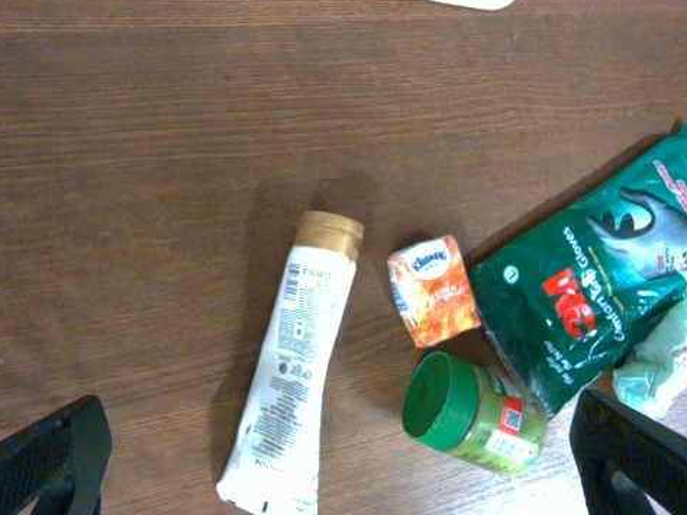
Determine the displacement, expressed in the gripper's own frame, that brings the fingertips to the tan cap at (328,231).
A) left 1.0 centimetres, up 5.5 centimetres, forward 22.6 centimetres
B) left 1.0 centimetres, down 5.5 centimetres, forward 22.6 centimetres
B

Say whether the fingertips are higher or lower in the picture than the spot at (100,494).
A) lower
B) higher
B

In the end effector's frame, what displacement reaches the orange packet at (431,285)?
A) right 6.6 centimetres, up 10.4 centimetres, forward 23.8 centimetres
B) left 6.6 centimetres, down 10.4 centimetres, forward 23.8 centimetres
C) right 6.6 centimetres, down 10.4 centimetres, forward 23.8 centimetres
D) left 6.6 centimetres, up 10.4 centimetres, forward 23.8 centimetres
C

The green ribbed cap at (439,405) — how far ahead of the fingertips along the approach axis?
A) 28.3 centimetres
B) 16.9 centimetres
B

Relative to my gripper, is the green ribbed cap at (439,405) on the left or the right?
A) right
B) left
A

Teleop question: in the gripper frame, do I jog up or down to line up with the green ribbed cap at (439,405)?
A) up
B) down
B

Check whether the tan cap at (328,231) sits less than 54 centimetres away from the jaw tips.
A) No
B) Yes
B

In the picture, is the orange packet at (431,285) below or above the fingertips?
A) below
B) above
B

